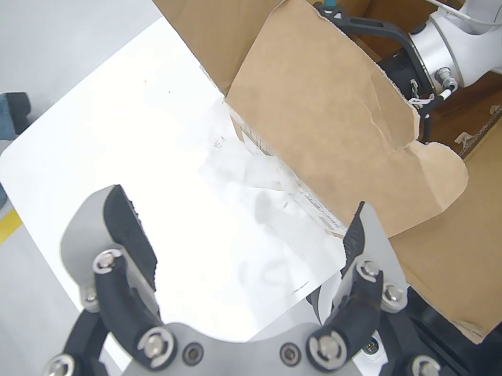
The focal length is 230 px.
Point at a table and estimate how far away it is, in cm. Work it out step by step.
Pixel: (137, 130)
Opposite edges: (65, 95), (259, 331)
Size in pixels = sqrt((259 - 65)**2 + (331 - 95)**2) = 306 px
Real size ~ 59.9 cm
Distance from the camera = focal length * real size / size in pixels = 230 * 59.9 / 306 = 45.0 cm
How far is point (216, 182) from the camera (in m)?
0.424
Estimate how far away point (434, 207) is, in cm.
19.5
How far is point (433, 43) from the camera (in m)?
0.200
